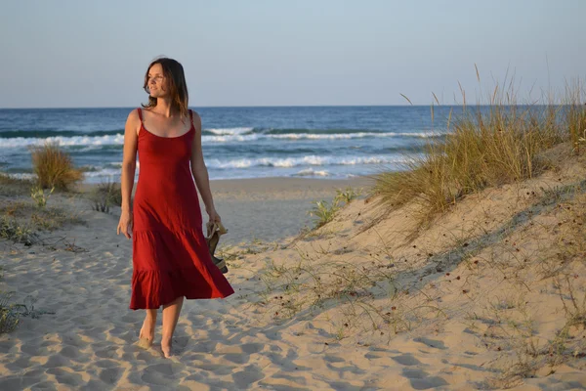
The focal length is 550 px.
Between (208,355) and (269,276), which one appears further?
(269,276)

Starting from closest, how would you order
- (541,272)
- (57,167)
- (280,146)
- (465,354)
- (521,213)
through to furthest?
(465,354), (541,272), (521,213), (57,167), (280,146)

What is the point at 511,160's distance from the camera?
5.23 metres

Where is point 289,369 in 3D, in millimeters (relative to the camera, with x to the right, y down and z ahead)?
(-21, 1071, 3395)

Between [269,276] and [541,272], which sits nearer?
[541,272]

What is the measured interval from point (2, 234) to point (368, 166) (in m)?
15.9

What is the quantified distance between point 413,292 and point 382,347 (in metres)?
0.80

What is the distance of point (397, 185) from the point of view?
6.08m

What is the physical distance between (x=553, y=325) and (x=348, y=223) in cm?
331

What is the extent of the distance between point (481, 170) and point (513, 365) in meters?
2.69

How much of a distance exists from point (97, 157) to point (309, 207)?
15.6m

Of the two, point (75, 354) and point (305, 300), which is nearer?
point (75, 354)

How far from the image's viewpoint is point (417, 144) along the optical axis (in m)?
6.52

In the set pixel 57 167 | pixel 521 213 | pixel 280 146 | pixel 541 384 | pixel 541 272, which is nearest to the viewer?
pixel 541 384

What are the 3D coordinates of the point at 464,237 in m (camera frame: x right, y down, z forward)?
(1.51, 0.36, 4.85)

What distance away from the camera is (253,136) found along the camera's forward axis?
35.9 metres

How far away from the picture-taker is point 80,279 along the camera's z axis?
566 cm

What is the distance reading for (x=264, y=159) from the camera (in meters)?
24.0

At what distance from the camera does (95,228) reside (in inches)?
326

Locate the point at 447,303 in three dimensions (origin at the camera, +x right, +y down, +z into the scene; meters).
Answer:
(1.12, 0.78, 4.00)

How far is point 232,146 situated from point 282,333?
85.7 feet

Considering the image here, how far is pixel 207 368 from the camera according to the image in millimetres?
3500

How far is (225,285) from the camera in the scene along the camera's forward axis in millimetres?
3678
